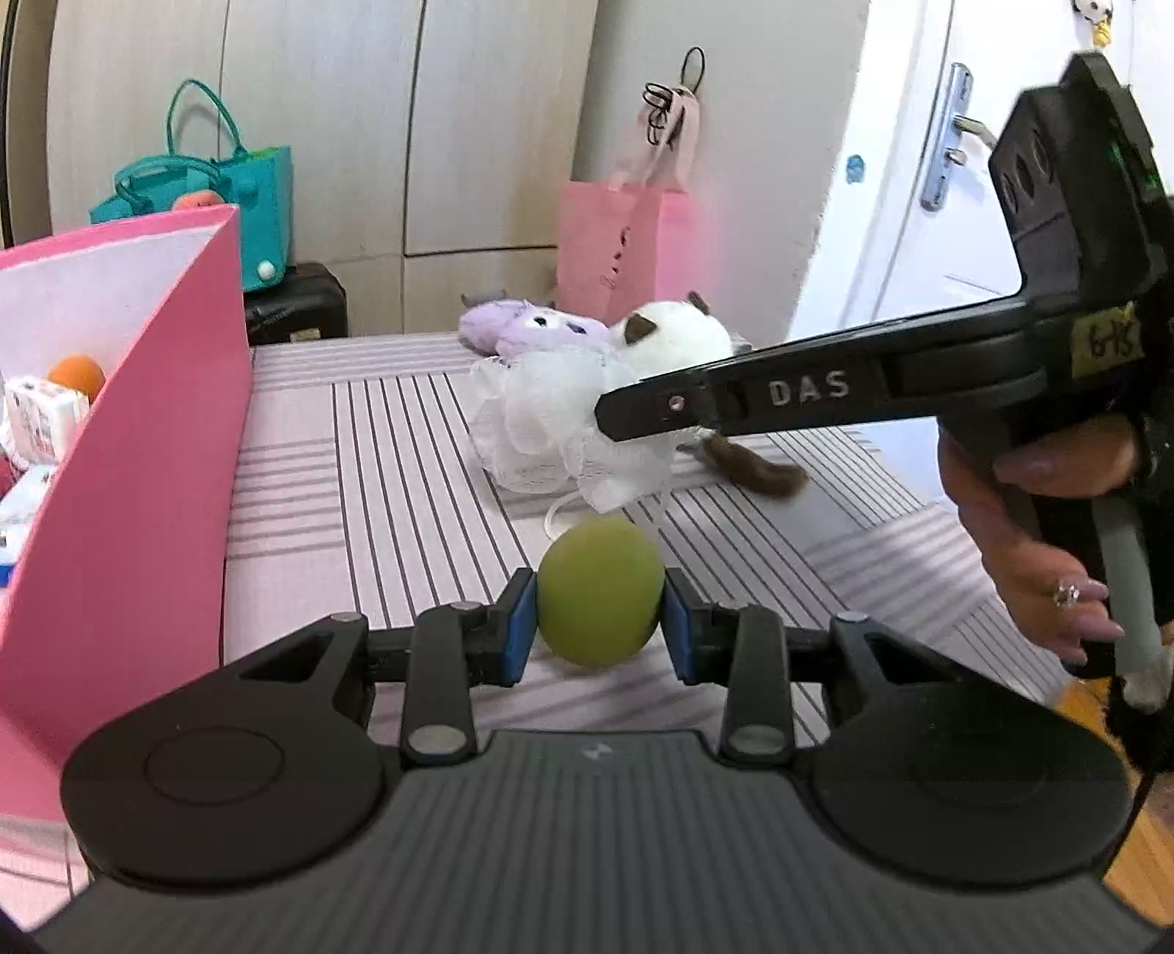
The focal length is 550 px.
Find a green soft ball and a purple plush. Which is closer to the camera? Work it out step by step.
Green soft ball: at (601, 577), depth ≈ 12.9 cm
Purple plush: at (507, 326), depth ≈ 33.5 cm
Depths: 12.9 < 33.5
Answer: green soft ball
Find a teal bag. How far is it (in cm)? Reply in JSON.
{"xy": [250, 180], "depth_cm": 58.0}
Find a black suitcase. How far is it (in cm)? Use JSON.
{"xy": [307, 306], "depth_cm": 72.6}
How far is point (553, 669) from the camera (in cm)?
18.2
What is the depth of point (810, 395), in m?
0.115
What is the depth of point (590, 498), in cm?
20.7
